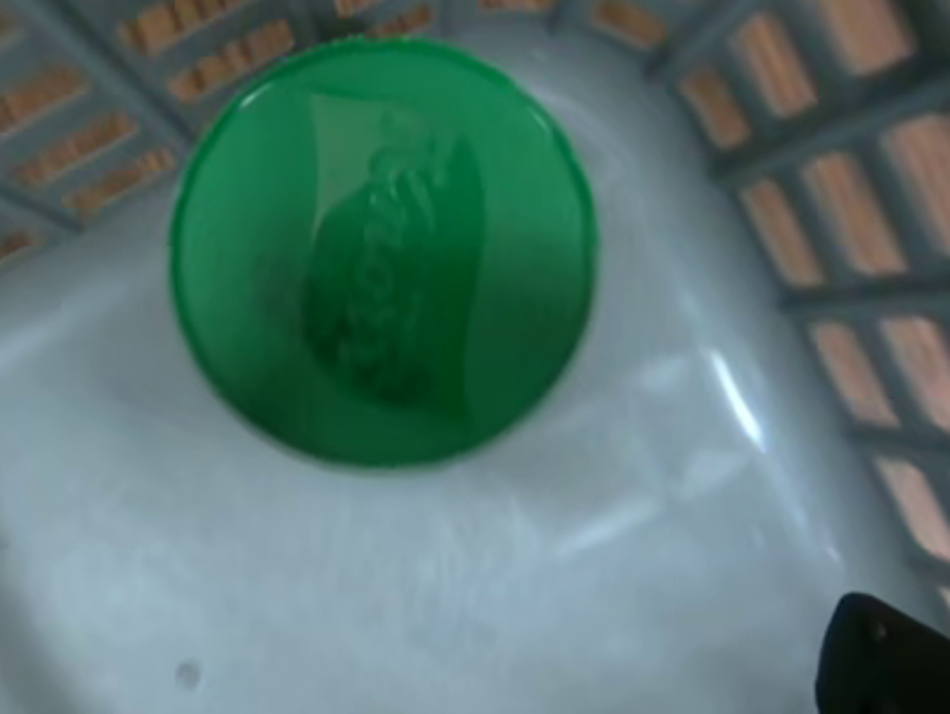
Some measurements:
Figure out the three-component gripper-frame offset to the green disc @ (x=381, y=244). No need to be exact. Reply in plain English. My fingers reach the green disc @ (x=381, y=244) once I move 0 inches right, 1 inch up and 2 inches forward.
